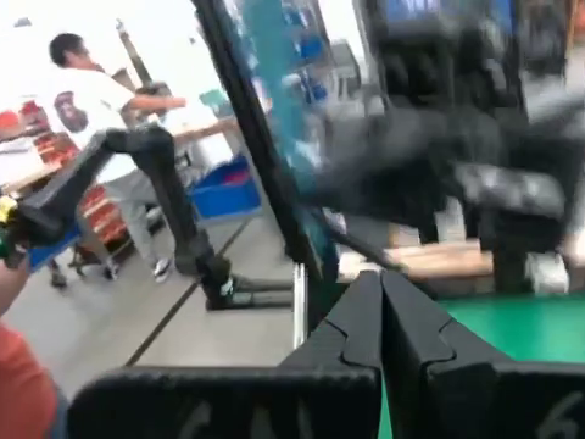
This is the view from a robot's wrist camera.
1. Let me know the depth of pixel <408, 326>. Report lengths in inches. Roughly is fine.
3 inches
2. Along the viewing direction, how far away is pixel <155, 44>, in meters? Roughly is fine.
3.78 meters
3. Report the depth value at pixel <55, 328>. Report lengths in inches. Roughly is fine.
121 inches
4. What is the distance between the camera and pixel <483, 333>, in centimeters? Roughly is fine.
60 centimeters
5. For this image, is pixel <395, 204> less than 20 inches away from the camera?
Yes
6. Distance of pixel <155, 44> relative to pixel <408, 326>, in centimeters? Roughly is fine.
424 centimeters
